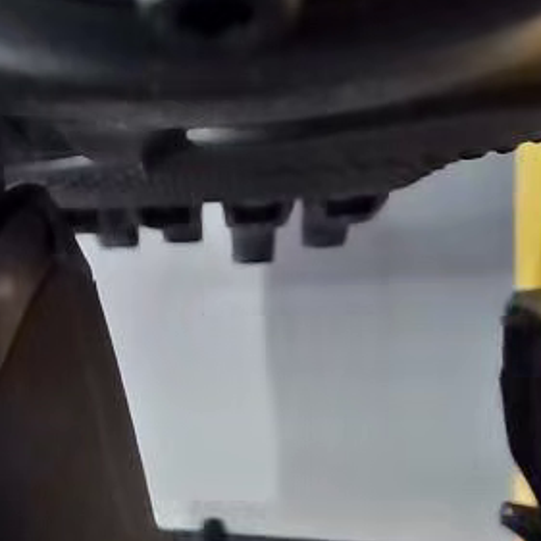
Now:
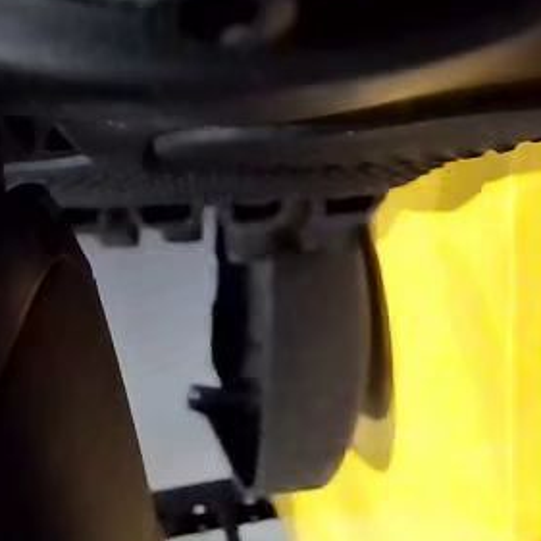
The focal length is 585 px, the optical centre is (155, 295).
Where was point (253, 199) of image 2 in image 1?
on the gripper
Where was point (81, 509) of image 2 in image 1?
on the gripper
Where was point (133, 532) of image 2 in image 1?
on the gripper
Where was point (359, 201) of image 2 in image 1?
on the gripper
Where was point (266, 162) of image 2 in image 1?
on the gripper
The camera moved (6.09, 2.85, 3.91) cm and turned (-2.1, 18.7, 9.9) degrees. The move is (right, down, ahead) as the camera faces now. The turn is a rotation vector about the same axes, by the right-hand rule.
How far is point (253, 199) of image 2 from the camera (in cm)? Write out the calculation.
In image 1: it moves with the camera, so can't triangulate
Depth by eye ≈ 8.5 cm
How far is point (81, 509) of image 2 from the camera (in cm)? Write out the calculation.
In image 1: it moves with the camera, so can't triangulate
Depth by eye ≈ 7.0 cm
